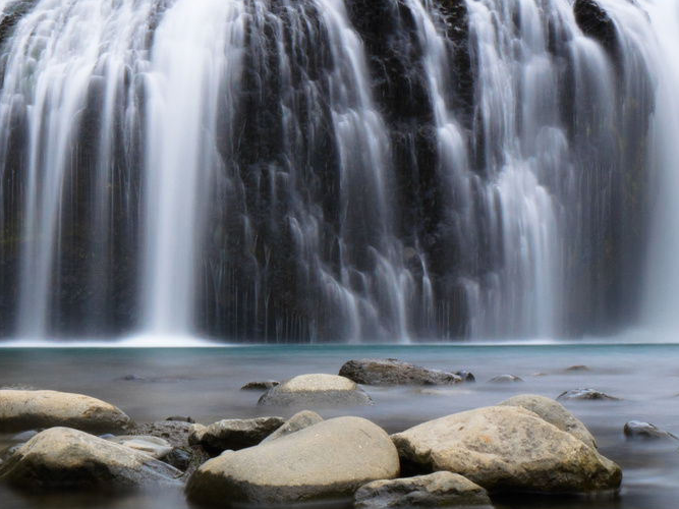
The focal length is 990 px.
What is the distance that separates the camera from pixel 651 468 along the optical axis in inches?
208

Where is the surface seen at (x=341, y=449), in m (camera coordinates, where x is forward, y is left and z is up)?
(4.53, 0.00, -0.88)

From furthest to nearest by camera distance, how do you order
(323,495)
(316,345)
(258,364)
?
(316,345), (258,364), (323,495)

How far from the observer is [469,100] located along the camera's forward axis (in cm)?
1964

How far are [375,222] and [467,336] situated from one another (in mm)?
2716

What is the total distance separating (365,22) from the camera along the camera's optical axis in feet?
64.8

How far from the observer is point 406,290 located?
1859 centimetres

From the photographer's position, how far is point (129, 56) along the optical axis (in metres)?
18.9

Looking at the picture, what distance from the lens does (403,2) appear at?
20169 mm

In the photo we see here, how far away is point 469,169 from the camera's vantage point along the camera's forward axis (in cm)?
1927

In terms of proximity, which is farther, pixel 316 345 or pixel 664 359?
pixel 316 345

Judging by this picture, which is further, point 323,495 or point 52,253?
point 52,253

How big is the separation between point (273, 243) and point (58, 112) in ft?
15.7

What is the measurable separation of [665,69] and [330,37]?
7.19 m

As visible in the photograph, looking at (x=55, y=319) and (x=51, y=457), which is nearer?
(x=51, y=457)

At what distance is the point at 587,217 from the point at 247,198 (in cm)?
690

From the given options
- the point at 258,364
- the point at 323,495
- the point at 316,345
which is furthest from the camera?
the point at 316,345

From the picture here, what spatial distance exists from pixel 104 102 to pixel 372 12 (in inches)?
226

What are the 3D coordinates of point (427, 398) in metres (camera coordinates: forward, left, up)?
(8.37, -0.72, -1.19)

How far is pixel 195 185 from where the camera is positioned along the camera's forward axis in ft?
58.7

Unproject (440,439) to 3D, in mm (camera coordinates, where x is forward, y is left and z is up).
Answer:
(4661, -460, -849)

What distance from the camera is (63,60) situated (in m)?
18.9

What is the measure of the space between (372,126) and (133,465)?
14.9 metres
